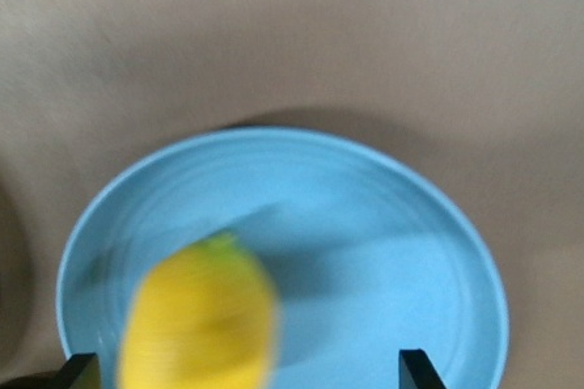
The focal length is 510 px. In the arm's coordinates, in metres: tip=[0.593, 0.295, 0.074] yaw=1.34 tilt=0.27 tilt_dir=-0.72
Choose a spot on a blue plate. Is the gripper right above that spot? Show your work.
Blue plate: pixel (386, 291)
Going straight down, the gripper lands at: (277, 257)
Gap right in the picture ≈ 0.048 m
Gap up in the picture ≈ -0.013 m
Picture right, in the arm's axes = (cos(yaw), sin(yaw)) = (cos(1.34), sin(1.34)) = (0.229, 0.973)
Picture up, in the arm's axes = (-sin(yaw), cos(yaw)) = (-0.973, 0.229)
Move = gap right × picture right + gap up × picture up = 0.048 × (0.229, 0.973) + (-0.013) × (-0.973, 0.229) = (0.024, 0.044) m
Goal = tip + move = (0.593, 0.295) + (0.024, 0.044) = (0.617, 0.339) m
Distance to move = √(0.024² + 0.044²) = 0.050 m
Lined up (within 0.02 m)? 0.050 ≥ 0.02, so no
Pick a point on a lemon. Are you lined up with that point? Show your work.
Lemon: pixel (198, 345)
Going straight down, the gripper lands at: (277, 257)
Gap right in the picture ≈ -0.023 m
Gap up in the picture ≈ -0.008 m
Picture right, in the arm's axes = (cos(yaw), sin(yaw)) = (cos(1.34), sin(1.34)) = (0.229, 0.973)
Picture up, in the arm's axes = (-sin(yaw), cos(yaw)) = (-0.973, 0.229)
Move = gap right × picture right + gap up × picture up = -0.023 × (0.229, 0.973) + (-0.008) × (-0.973, 0.229) = (0.003, -0.024) m
Goal = tip + move = (0.593, 0.295) + (0.003, -0.024) = (0.596, 0.271) m
Distance to move = √(0.003² + (-0.024)²) = 0.024 m
Lined up (within 0.02 m)? 0.024 ≥ 0.02, so no
